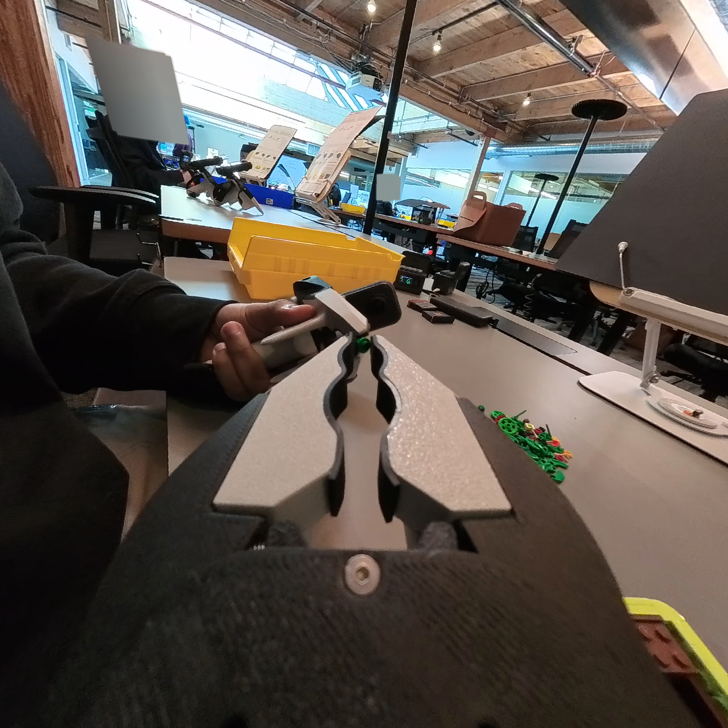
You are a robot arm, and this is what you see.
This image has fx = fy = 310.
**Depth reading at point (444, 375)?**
approx. 40.1 cm

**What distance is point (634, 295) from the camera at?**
approx. 38.7 cm

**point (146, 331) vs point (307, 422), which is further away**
point (146, 331)

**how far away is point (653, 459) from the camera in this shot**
approx. 31.9 cm

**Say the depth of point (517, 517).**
approx. 6.2 cm

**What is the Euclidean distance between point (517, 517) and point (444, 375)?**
approx. 34.7 cm

